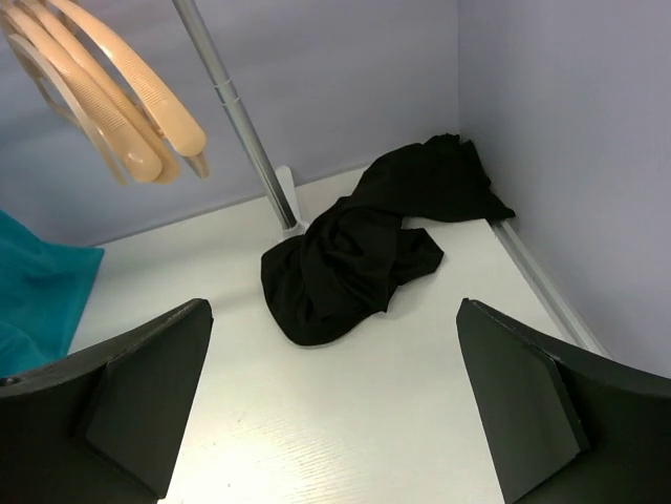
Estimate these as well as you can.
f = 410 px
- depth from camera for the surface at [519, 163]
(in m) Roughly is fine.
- 0.57 m.
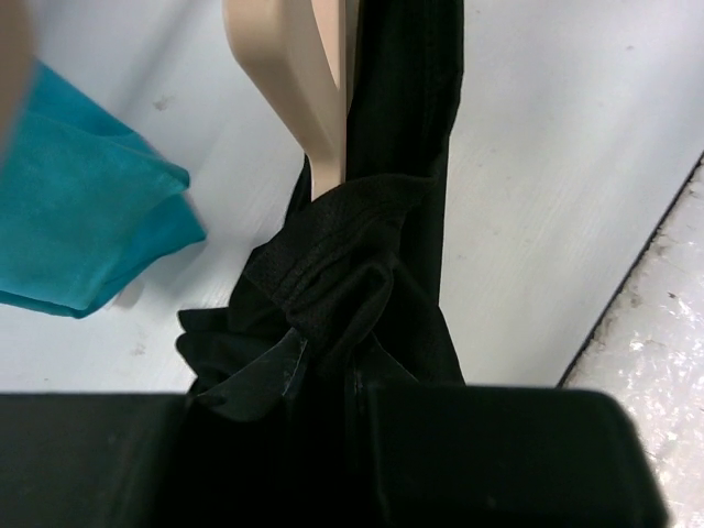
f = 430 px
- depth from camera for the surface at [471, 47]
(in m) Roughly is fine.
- 0.38 m.
